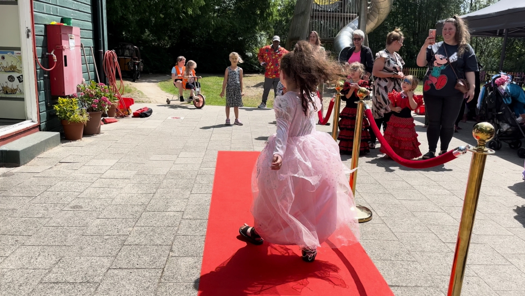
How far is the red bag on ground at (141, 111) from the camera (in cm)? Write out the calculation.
Endpoints: (133, 112), (151, 112)
Real span ≈ 44.2 cm
Span in the image = 151 - 133 = 18 px
Focal length ≈ 460 px
Distance = focal length * real span / span in the image = 460 * 44.2 / 18 = 1129.6 cm
